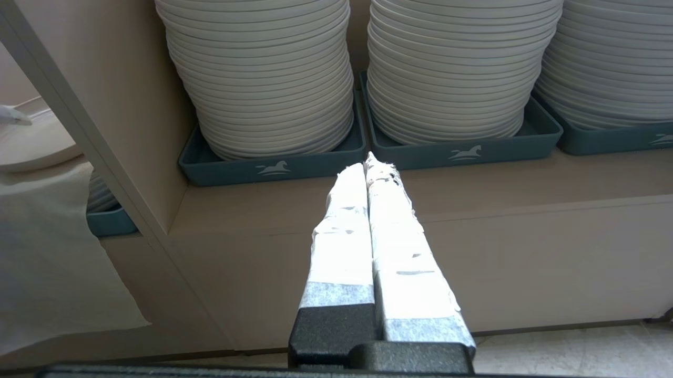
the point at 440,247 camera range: 16.7 in
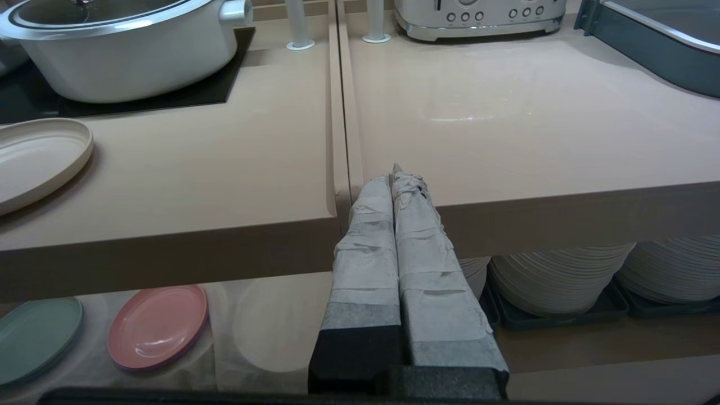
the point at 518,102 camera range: 18.7 in
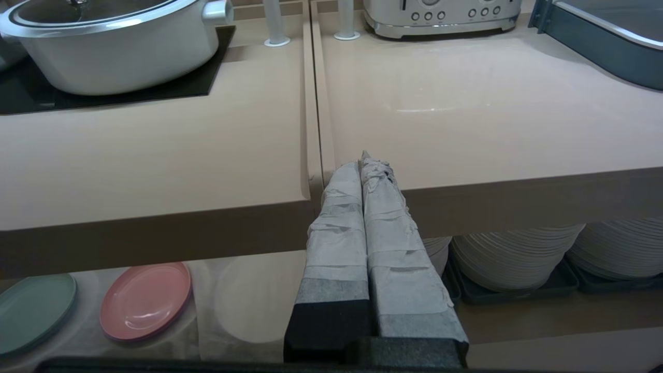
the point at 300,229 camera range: 14.4 in
